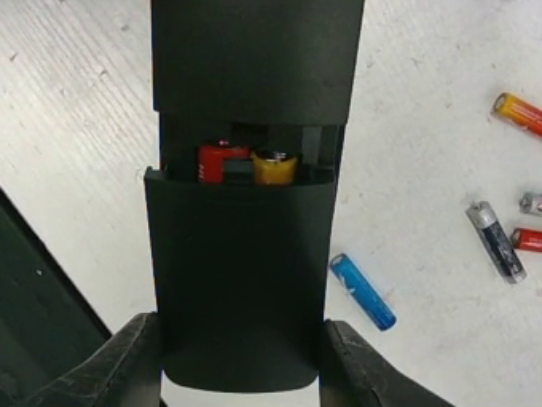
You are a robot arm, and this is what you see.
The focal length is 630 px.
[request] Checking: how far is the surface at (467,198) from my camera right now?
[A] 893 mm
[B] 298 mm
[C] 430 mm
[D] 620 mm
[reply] B
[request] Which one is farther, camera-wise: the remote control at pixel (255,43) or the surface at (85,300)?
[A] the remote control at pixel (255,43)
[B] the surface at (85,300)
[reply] B
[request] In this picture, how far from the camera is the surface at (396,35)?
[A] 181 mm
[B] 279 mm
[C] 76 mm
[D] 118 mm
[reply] B
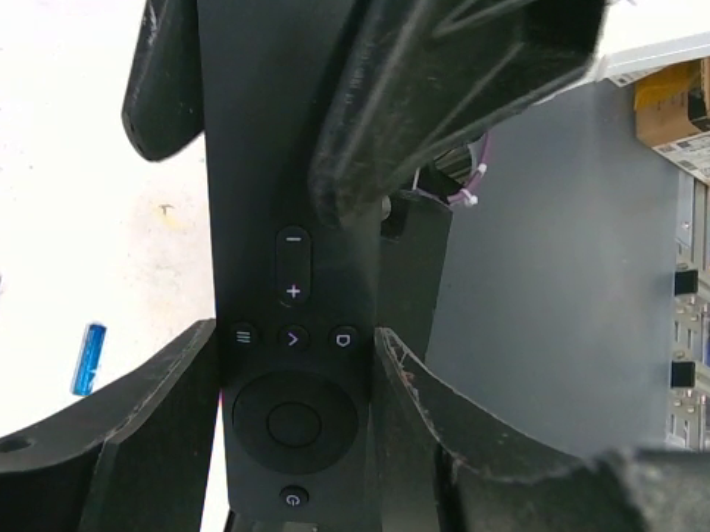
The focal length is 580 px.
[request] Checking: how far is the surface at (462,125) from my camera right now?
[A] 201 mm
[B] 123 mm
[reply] B
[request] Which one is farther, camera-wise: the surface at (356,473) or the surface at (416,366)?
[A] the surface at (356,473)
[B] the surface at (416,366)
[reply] A
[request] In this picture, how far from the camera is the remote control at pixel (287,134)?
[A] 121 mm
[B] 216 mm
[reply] A
